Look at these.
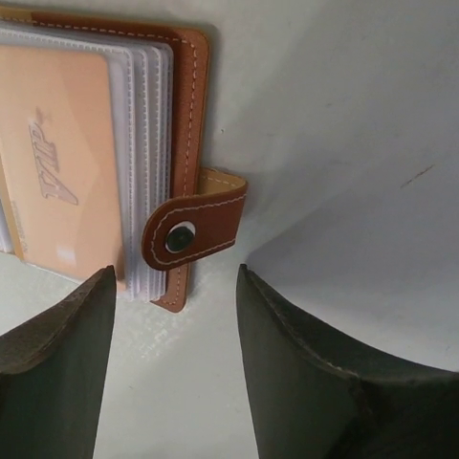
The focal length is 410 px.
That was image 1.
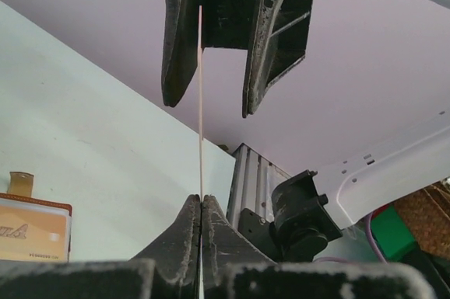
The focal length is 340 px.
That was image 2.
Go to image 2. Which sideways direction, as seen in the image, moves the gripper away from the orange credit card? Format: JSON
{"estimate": "right"}
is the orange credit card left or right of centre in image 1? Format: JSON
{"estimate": "left"}
